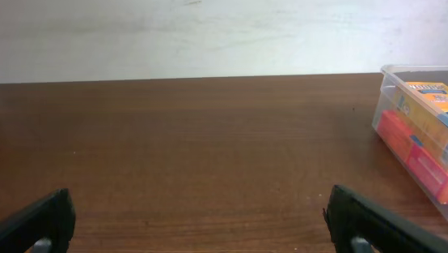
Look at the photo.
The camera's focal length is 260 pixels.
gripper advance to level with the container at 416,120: 215 millimeters.
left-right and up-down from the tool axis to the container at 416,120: Right by 268 millimeters / down by 85 millimeters.
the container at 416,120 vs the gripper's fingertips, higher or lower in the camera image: Higher.
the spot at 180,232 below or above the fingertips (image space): Below.
